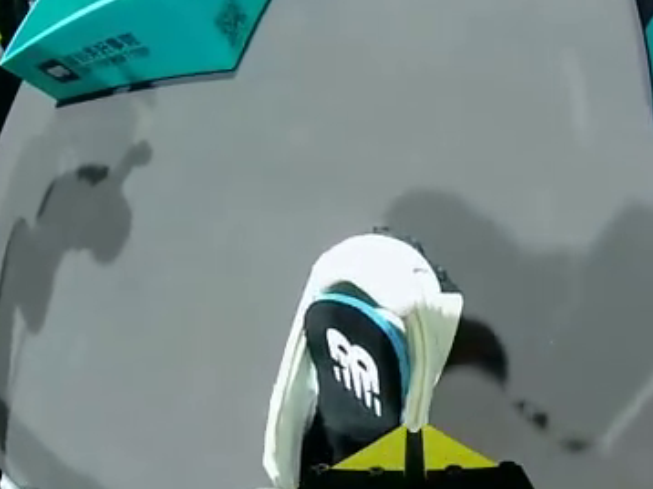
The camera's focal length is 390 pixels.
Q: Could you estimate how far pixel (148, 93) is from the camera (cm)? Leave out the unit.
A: 40
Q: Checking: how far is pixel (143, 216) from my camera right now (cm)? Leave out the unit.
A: 36
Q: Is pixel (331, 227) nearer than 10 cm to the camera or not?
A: no
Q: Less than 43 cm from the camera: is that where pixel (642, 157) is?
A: yes
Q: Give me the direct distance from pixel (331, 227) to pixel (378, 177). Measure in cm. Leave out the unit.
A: 5
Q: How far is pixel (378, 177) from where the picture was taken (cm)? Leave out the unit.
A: 29
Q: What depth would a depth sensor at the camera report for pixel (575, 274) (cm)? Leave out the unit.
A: 23
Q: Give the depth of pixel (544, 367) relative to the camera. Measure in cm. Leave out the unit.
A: 23
